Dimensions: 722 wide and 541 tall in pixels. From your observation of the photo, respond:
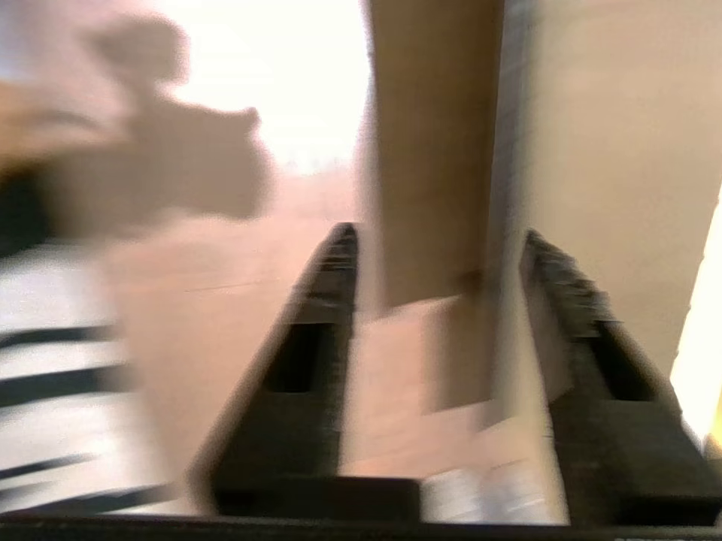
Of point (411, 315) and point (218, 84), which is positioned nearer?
point (218, 84)

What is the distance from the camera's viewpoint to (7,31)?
1.502 ft

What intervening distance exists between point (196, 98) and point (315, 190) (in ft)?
0.500

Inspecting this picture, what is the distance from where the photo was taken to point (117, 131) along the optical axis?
1.657ft

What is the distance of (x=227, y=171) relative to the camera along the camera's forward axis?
1.764 feet

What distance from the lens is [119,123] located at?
50.2cm

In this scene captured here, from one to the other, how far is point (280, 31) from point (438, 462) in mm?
642

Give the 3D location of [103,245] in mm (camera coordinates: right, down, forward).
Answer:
(-275, -27, 543)

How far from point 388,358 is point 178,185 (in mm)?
343

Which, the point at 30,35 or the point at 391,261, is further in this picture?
the point at 391,261

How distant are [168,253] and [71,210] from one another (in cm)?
10.2

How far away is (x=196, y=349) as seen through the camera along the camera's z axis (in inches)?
23.98

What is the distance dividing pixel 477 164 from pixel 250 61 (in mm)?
280

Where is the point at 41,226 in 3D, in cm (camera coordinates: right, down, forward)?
(-32.7, -4.5, 52.3)

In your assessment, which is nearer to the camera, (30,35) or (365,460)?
(30,35)

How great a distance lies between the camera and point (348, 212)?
58.0 cm

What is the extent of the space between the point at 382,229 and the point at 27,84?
0.379 metres

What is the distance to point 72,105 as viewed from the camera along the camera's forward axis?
49.0 cm

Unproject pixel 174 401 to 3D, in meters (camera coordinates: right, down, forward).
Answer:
(-0.234, 0.166, 0.631)

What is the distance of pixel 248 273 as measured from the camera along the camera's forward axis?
587 millimetres

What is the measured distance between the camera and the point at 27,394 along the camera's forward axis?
0.585m
